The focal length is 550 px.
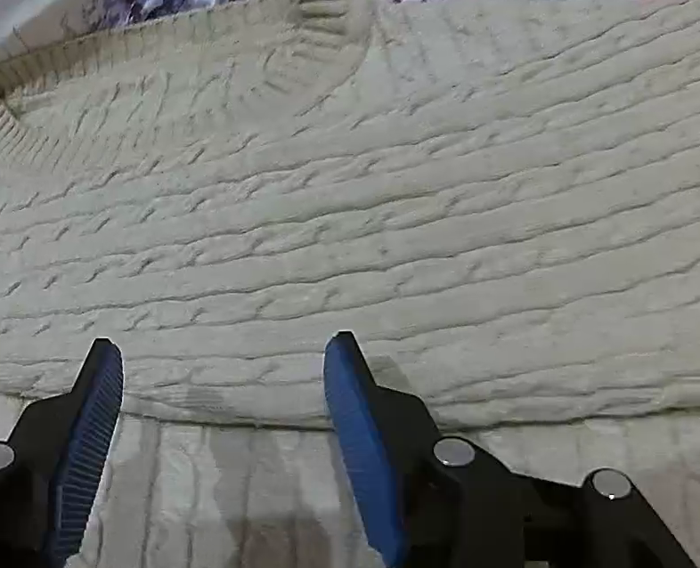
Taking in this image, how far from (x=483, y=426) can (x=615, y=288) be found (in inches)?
2.08

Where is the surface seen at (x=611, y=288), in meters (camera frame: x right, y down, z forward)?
(0.075, 0.003, 0.144)

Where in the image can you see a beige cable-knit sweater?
(404, 186)

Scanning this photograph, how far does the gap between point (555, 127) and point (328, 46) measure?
9.8 centimetres

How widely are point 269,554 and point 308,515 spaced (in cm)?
1.5

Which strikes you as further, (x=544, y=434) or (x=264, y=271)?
(x=264, y=271)

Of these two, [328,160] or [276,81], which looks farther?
[276,81]

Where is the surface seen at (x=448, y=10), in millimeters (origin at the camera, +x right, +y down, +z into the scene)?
(45, -109, 204)

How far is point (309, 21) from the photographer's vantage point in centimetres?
21.6

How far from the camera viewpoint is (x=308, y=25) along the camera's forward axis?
216mm

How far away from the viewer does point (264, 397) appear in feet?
0.503

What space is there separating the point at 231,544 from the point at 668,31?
227mm

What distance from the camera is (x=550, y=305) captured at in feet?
0.481

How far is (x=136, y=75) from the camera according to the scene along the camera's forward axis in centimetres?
23.1

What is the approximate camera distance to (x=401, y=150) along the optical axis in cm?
18.1

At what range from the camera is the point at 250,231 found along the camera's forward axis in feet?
0.591

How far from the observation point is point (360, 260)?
16.6 centimetres

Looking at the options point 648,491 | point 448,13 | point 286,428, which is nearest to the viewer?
point 648,491
